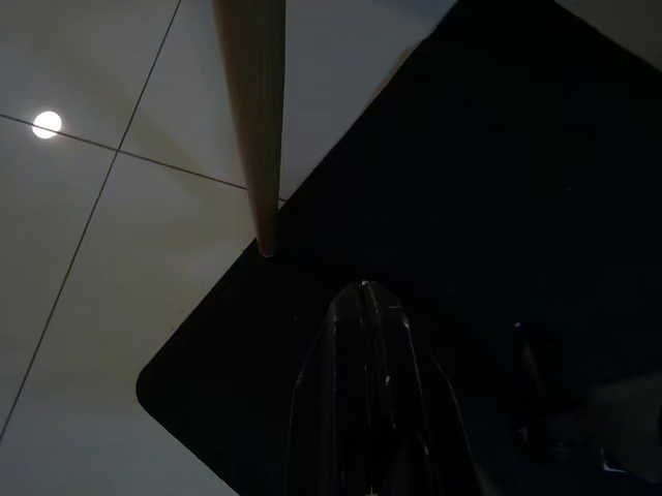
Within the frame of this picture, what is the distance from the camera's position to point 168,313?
670 mm

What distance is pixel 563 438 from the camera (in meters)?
0.554

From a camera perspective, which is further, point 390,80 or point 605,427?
point 390,80

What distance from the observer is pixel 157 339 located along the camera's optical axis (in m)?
0.663

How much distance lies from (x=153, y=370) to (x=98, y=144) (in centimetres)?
41.8

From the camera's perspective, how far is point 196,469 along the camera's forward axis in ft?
2.065

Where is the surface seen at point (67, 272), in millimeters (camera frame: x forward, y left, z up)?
(690, 452, -33)

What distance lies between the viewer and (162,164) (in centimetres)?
71.7

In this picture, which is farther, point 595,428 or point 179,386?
point 179,386

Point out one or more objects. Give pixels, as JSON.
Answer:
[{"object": "table leg", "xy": [257, 113]}]

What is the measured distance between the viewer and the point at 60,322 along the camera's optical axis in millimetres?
676

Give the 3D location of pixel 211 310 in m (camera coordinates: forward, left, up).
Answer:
(0.667, 0.197, -0.094)

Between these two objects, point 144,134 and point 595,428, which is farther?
point 144,134

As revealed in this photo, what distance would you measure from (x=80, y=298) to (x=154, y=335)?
0.148m

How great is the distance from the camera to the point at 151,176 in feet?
2.342

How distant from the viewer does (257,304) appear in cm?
66.5

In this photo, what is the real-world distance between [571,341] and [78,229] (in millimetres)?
833

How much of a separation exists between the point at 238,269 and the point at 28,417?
0.410 m
